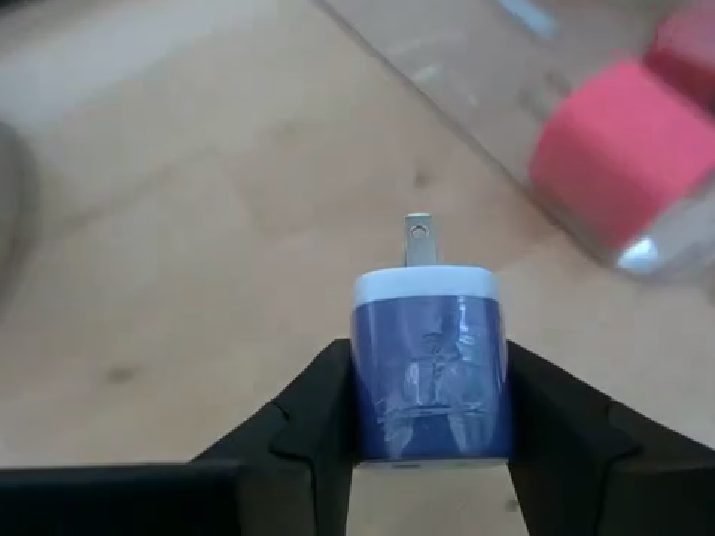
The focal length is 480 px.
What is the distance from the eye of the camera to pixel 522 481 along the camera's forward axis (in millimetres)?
85

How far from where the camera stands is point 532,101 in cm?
16.7

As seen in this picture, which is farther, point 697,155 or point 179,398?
point 179,398

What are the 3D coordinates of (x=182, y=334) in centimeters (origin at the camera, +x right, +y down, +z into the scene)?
(-5.2, 2.0, 14.6)

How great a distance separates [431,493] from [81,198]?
0.146 meters

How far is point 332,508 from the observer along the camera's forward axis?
7.4 cm

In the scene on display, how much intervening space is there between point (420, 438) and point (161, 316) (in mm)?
100

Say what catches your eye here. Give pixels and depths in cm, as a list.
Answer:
- dark blue plug [428,369]: 8.1 cm

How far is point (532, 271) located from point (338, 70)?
101 mm

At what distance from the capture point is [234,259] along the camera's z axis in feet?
0.505

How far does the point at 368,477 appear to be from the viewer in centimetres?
12.7

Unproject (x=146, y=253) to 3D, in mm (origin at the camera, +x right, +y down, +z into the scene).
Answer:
(-67, -4, 157)

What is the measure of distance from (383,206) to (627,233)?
0.235ft

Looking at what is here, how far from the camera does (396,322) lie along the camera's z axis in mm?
84

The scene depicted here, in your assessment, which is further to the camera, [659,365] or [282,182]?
[282,182]

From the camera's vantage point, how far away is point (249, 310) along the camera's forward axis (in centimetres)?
14.7

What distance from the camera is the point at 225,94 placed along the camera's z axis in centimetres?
17.9
